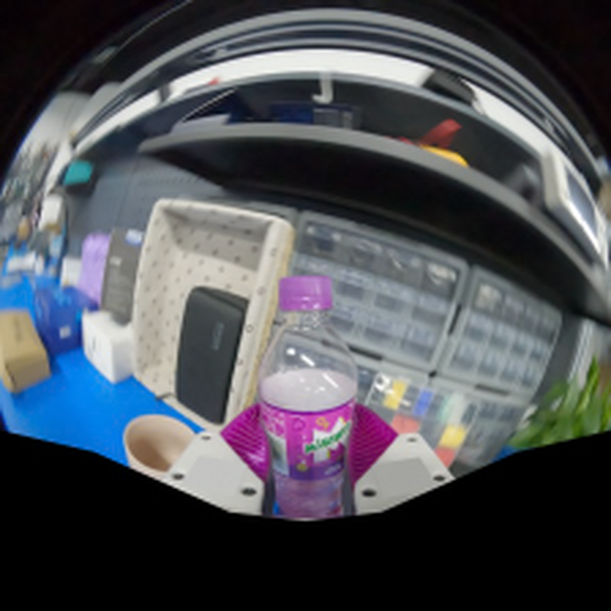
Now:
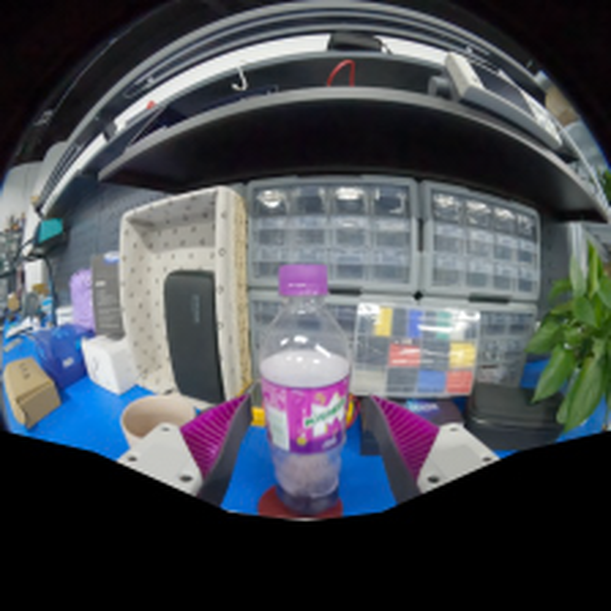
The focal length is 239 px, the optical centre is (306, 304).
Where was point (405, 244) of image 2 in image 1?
[438, 324]
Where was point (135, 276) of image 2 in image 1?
[155, 270]
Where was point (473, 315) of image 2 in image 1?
[473, 401]
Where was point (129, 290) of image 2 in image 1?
[146, 283]
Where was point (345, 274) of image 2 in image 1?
[373, 338]
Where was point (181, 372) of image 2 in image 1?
[184, 385]
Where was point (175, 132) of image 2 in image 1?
[240, 133]
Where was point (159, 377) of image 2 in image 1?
[157, 375]
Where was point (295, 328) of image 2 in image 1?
moved
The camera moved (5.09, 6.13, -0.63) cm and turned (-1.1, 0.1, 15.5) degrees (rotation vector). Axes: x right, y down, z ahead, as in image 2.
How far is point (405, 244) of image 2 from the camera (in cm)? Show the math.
Match in image 1: (438, 324)
Lens distortion: too large to triangulate
Depth ≈ 32.6 cm
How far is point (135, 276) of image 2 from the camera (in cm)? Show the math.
Match in image 1: (155, 270)
Lens distortion: too large to triangulate
Depth ≈ 37.7 cm
